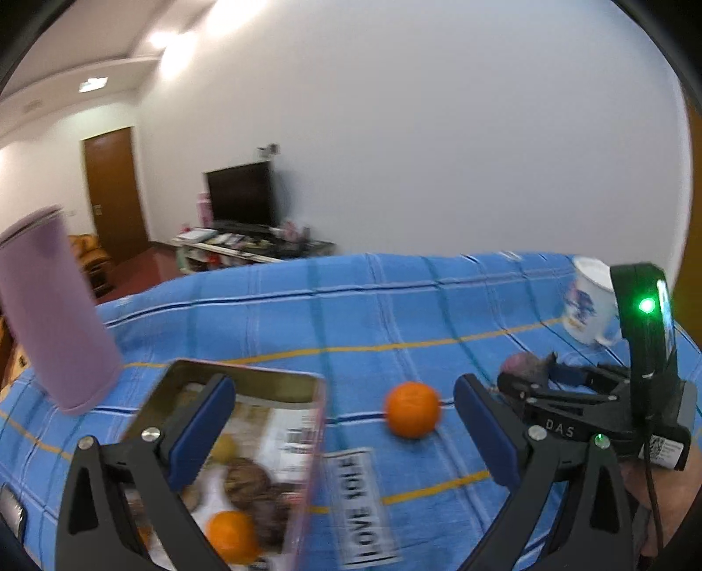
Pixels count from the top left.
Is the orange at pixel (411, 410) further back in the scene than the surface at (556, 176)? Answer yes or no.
No

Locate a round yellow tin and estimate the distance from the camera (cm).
This photo doesn't show any round yellow tin.

